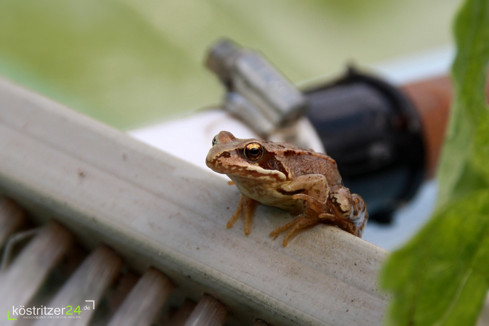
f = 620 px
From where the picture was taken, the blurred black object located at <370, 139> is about seven inches away.
